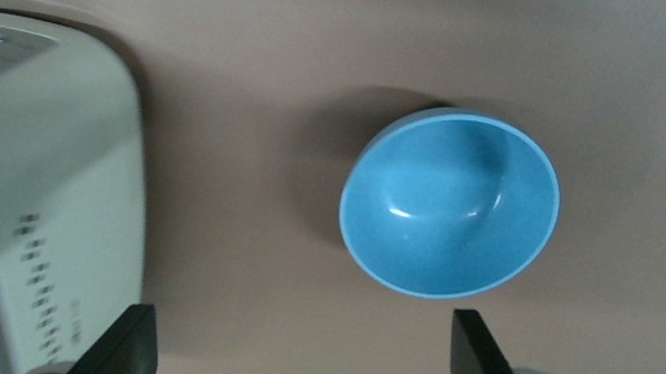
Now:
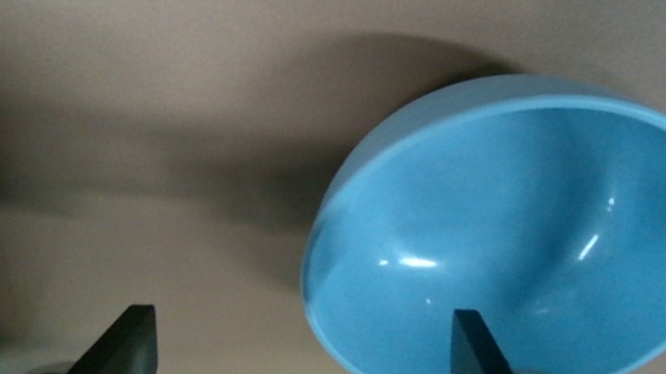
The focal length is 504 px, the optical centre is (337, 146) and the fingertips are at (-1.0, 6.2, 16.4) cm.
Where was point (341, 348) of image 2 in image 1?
[360, 257]
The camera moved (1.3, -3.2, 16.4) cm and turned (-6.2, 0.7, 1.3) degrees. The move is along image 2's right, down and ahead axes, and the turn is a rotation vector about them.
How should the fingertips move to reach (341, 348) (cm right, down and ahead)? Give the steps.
Match in image 1: (360, 257)
Lens distortion: small
With the camera's turn undone = (360, 257) rotated by (6.2, -0.7, -1.3) degrees = (355, 200)
Disparity in y = 200 - 348 = -148 px
Pixels from centre = 200 - 146 = 54 px
Depth = (focal length * move down - pixels from centre * move ahead) / disparity = (504 * (-3.2) - 54 * 16.4) / (-148) = (-1612.8 - 885.6) / (-148) = -2498.4 / (-148) = 16.9 cm
Right of the camera = (x - centre x) * depth / focal length = (341 - 337) * 16.9 / 504 = 0.1 cm
Down from the camera = (y - centre y) * depth / focal length = (348 - 146) * 16.9 / 504 = 6.8 cm
From the fingertips = (right, down, depth) - fingertips = (0.1, 6.8, 16.9) - (-1.0, 6.2, 16.4) = (1.1, 0.6, 0.5) cm
Would closing now pinch that exact spot? yes
